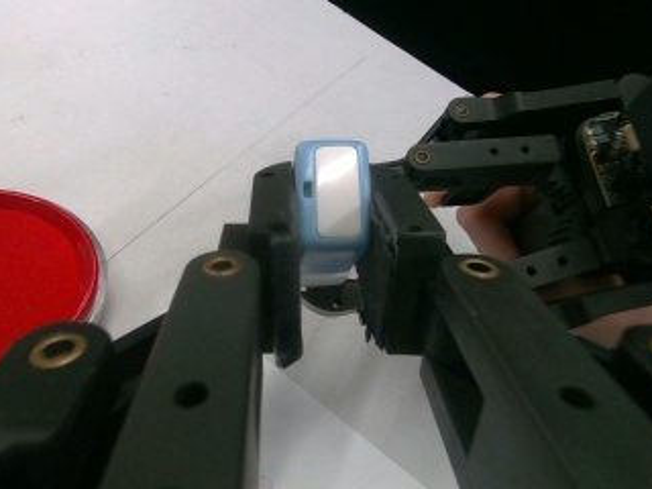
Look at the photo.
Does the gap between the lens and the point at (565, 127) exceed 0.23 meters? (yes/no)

No.

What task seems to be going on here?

A small item seems to be getting picked up or handed over between two grippers above a white table.

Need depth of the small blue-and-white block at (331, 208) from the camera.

Approximately 0.102 meters.

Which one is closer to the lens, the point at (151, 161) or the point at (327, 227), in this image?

The point at (327, 227).

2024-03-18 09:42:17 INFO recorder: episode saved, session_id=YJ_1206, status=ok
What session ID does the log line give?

The session ID in the log line is YJ_1206.

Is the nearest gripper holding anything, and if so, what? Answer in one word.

Block

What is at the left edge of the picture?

It is a round, bright red object with a clear rim, like a shallow dish or lid.

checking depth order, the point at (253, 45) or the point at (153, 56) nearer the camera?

The point at (153, 56).

